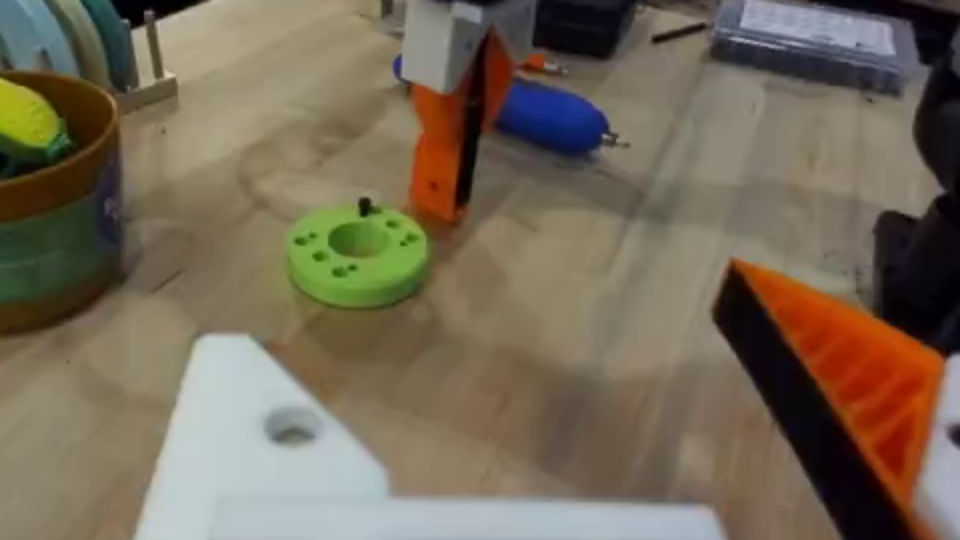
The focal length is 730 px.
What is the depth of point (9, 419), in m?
0.350
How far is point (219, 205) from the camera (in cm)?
50.8
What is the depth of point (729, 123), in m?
0.663
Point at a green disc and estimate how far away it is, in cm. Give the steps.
Pixel: (355, 257)
Endpoints: (287, 257), (427, 257)
Size in pixels = 427 - 287 = 140 px
Physical size: about 8.4 cm
Distance from the camera = focal length * physical size / size in pixels = 730 * 8.4 / 140 = 43.8 cm
